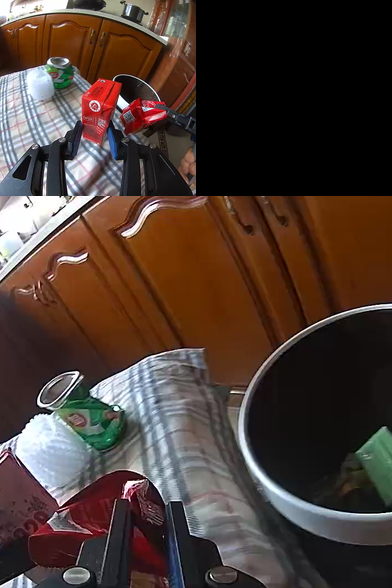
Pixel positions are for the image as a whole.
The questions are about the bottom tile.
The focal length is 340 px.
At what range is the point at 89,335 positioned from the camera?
1.188 metres

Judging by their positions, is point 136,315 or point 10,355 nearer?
point 136,315

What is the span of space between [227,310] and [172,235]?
210 millimetres

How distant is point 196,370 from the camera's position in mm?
422

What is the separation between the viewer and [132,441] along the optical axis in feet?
1.027

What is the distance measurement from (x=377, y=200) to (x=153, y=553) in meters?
0.563

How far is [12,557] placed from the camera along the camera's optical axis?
0.144 m

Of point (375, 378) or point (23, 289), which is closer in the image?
point (375, 378)

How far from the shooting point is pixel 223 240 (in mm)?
636

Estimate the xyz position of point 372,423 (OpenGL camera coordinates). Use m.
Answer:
(0.173, -0.027, -0.301)

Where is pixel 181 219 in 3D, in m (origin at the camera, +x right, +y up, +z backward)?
(-0.019, 0.360, -0.648)

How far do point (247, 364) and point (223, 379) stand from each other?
11.4cm

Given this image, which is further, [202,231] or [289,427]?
[202,231]

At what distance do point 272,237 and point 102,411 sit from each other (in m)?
0.472

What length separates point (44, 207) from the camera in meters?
1.568

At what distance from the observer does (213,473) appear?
0.243m

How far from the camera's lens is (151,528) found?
112 millimetres
